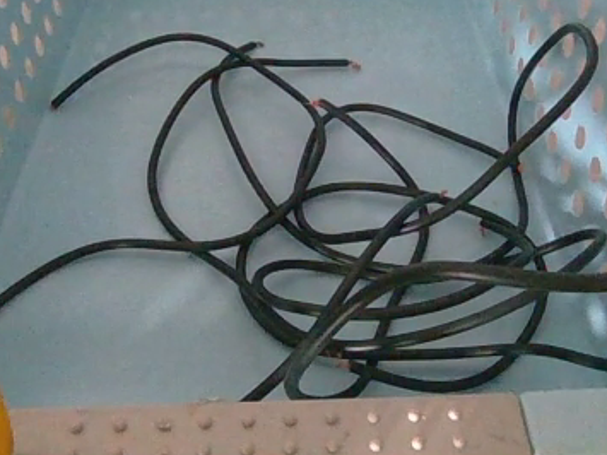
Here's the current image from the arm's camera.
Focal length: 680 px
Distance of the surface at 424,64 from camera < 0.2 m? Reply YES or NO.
NO
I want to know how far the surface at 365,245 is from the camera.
Along the camera's viewing axis, the surface at 365,245 is 0.229 m out.
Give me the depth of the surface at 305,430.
The distance from the camera to the surface at 305,430 comes out to 0.104 m.
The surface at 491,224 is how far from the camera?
Relative to the camera, the surface at 491,224 sits at a depth of 0.226 m.
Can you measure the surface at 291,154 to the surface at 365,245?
Measured in 3D, the distance from the surface at 291,154 to the surface at 365,245 is 0.052 m.
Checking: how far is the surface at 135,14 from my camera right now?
The camera is separated from the surface at 135,14 by 0.319 m.
